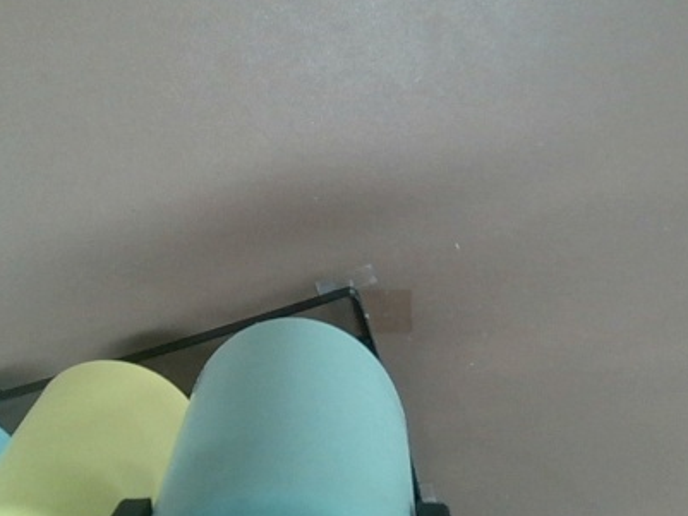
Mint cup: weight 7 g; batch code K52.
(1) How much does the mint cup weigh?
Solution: 7 g
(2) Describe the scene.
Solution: Pastel cup-like objects sit along the bottom of the view, over something with a thin black rim. The rest is a plain, dull brownish-grey surface. Small pieces of tape are stuck near a corner of the rim.
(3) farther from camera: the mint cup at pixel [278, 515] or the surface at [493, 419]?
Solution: surface at [493, 419]
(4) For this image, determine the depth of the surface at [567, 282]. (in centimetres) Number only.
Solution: 34.2
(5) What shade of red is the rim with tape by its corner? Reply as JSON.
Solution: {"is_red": false, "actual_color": "black"}
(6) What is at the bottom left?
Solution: It is a yellow, rounded object that looks like a cup.
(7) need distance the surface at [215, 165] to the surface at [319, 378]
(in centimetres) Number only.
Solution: 17.6
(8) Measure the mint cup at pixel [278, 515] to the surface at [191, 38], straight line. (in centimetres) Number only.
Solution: 24.9
